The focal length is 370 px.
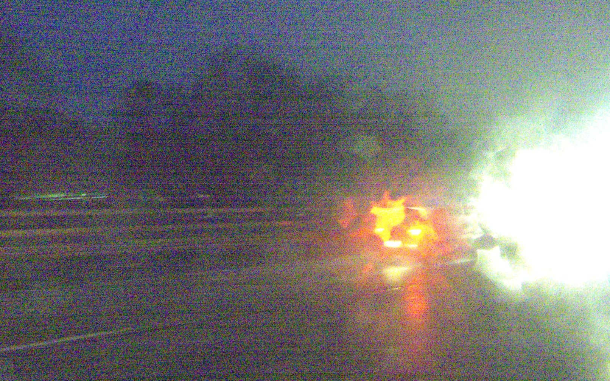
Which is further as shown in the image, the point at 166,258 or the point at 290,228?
the point at 290,228

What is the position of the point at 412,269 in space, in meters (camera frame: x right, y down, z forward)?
(2.34, 1.65, 7.99)

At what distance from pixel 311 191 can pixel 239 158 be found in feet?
29.7

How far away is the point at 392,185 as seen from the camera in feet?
150

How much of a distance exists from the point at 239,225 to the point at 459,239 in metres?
6.00

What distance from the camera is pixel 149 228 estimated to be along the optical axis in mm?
9591

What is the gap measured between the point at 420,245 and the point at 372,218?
4.69 feet

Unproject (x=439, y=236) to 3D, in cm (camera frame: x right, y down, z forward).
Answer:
(332, 108, 903)

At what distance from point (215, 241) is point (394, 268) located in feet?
15.9

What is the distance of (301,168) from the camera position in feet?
143

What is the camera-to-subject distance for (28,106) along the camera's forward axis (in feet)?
102

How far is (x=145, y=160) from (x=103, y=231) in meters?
51.7

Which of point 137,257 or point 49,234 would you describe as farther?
point 137,257

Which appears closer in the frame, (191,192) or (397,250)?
(397,250)

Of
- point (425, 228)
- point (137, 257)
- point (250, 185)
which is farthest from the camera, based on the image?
point (250, 185)

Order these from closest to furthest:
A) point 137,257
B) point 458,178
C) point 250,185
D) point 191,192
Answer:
1. point 137,257
2. point 250,185
3. point 191,192
4. point 458,178

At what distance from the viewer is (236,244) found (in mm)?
10546

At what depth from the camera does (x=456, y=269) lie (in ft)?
26.0

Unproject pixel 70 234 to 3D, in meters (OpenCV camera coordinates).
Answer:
(-5.35, 0.97, 8.67)

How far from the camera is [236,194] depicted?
43337 millimetres

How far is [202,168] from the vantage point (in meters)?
45.1

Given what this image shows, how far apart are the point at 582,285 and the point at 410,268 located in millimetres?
3171

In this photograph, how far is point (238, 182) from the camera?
42801 mm
